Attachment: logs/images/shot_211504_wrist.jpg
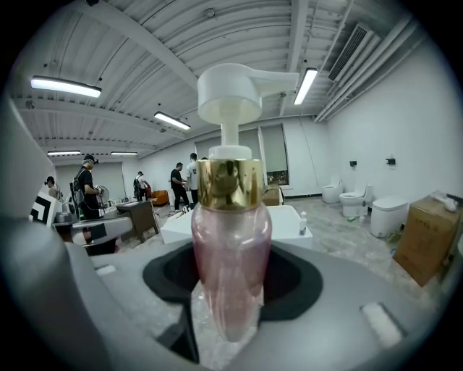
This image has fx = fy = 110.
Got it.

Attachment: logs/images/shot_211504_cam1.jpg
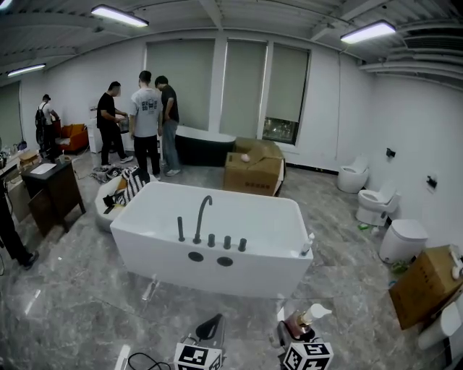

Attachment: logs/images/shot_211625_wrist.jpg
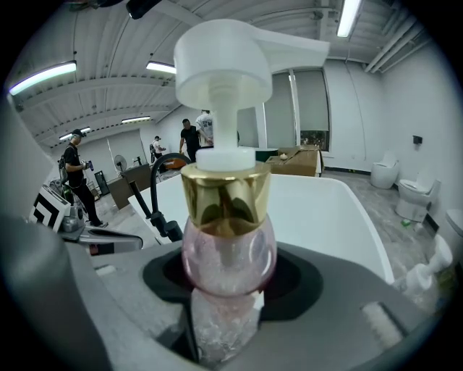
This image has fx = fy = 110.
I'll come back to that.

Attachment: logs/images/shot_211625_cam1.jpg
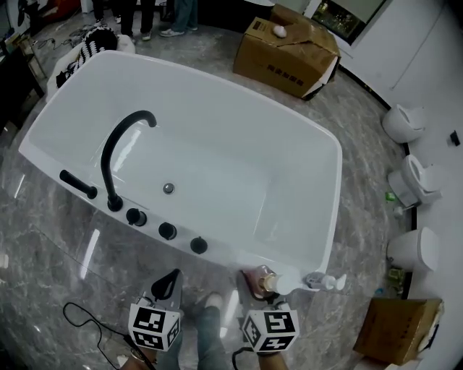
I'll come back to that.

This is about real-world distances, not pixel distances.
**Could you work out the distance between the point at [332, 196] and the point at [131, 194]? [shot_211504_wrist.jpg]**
That's roughly 8.69 m.

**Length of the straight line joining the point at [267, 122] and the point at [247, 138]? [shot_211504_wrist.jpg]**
approx 0.92 m

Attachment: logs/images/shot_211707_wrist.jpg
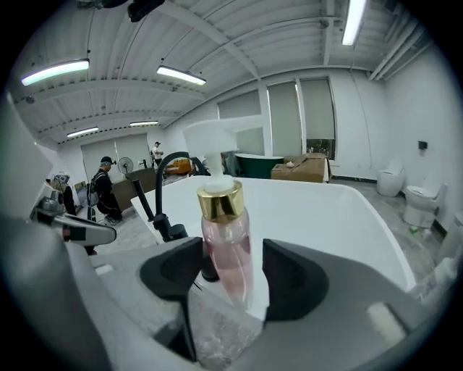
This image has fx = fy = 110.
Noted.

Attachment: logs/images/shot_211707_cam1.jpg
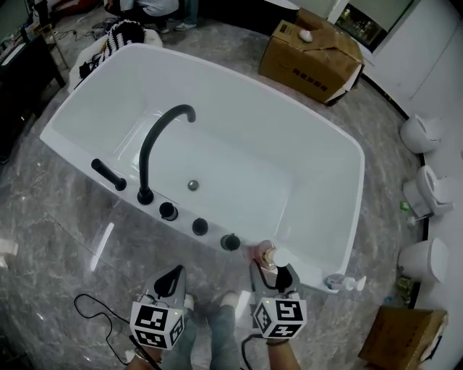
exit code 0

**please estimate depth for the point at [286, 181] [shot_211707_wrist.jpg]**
Somewhere near 0.73 m.

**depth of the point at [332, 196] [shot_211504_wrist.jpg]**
It's 2.37 m away.

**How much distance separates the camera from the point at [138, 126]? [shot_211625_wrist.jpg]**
Approximately 4.39 m.

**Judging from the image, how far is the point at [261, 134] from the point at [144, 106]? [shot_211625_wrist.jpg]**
roughly 4.60 m

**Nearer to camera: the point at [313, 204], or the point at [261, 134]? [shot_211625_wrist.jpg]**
The closer one is the point at [313, 204].

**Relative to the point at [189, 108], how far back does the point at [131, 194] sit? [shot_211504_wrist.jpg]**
Approximately 2.24 m.

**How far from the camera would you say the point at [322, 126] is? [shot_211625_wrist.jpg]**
Its depth is about 2.11 m.

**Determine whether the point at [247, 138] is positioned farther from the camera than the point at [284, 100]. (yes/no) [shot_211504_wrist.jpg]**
Yes

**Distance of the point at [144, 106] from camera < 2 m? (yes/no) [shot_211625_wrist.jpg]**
No

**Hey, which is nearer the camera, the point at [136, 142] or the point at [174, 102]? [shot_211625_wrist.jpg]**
It's the point at [174, 102].

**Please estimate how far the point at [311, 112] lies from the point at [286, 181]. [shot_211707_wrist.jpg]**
It's about 2.82 m.

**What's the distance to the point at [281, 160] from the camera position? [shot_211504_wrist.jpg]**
3.64 m.

